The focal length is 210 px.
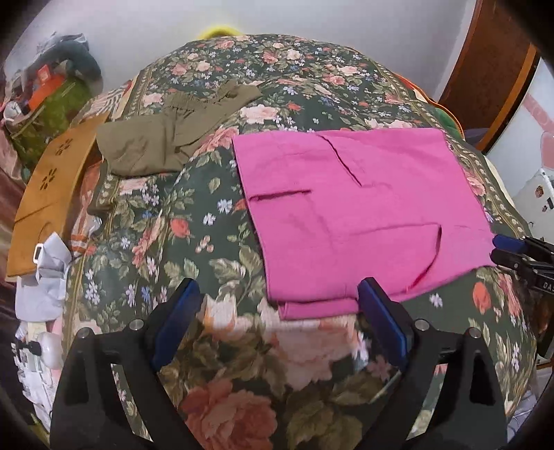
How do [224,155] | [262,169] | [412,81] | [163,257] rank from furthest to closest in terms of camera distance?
[412,81], [224,155], [262,169], [163,257]

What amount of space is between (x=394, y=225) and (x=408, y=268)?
0.121 feet

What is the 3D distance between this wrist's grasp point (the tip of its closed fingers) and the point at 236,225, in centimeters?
6.1

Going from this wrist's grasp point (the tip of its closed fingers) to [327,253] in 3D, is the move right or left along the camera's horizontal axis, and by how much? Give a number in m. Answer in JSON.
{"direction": "right", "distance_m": 0.030}

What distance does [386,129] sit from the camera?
0.278 m

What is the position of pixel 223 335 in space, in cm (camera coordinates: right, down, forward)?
(-3.2, 6.6, 10.9)

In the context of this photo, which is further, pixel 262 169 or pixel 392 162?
pixel 392 162

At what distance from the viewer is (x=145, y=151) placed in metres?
0.300

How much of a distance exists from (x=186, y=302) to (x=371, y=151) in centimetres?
24.5

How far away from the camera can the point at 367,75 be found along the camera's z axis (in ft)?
1.382

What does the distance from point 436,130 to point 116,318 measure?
21.26 inches

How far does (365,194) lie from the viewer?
0.162 m

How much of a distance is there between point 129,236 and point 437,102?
2.666m

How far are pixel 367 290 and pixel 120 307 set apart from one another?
0.247 metres

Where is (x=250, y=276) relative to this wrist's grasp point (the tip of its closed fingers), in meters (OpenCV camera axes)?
(-0.018, 0.001, 0.006)

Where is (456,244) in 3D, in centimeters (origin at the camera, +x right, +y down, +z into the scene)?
(14.8, 1.8, 12.9)

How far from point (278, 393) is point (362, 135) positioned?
0.303m

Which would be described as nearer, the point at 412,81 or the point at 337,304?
the point at 337,304

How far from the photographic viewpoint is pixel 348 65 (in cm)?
45.2

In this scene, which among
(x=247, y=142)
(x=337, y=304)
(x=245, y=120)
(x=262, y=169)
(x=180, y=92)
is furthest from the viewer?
(x=180, y=92)

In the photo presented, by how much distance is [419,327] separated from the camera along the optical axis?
2.50 inches

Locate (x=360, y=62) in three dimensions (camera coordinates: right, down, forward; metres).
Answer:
(0.240, -0.464, 0.446)

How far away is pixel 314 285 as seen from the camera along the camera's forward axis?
11.0 cm

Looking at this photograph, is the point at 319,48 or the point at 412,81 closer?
the point at 319,48

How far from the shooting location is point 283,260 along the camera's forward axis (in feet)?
0.388

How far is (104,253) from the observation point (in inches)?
7.99

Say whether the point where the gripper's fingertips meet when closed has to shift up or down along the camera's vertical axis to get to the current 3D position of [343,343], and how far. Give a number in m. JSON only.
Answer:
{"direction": "down", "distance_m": 0.028}
